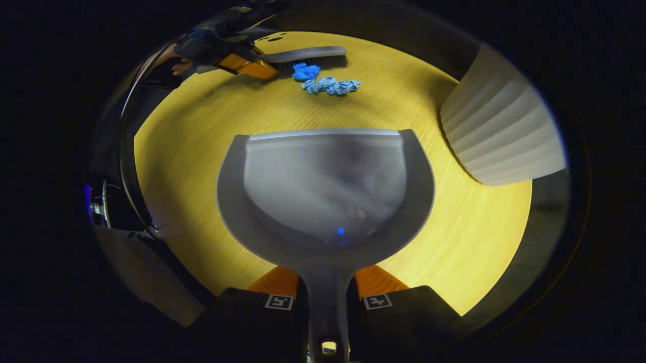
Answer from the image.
- What's the distance to the surface at column 194, row 121 from the camera position?
- 8.5 inches from the camera.
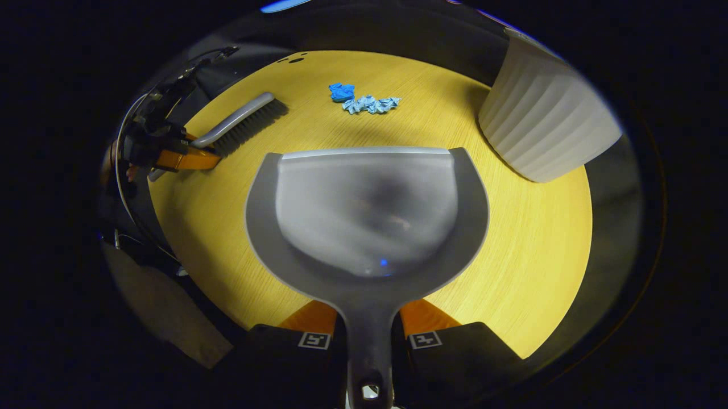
- What's the distance to the surface at column 337, row 84 from the camera position?
- 8.9 inches from the camera.
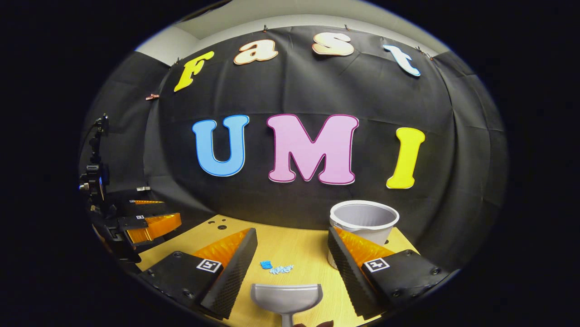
- What's the distance to the surface at column 381, row 198 from the camera position?
- 20.2 inches from the camera.
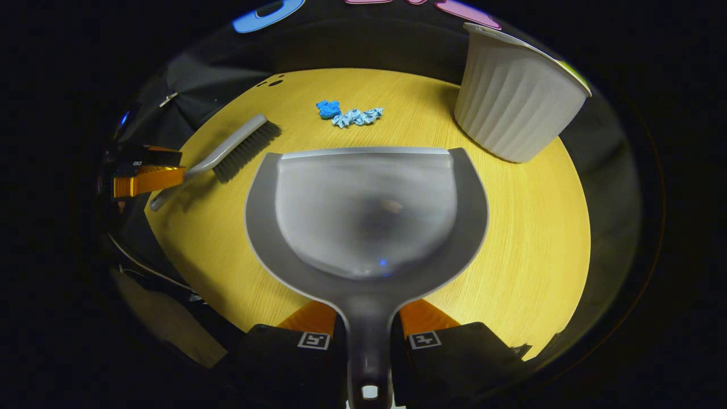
- What's the distance to the surface at column 330, row 321 from the camera position?
- 3.4 inches from the camera.
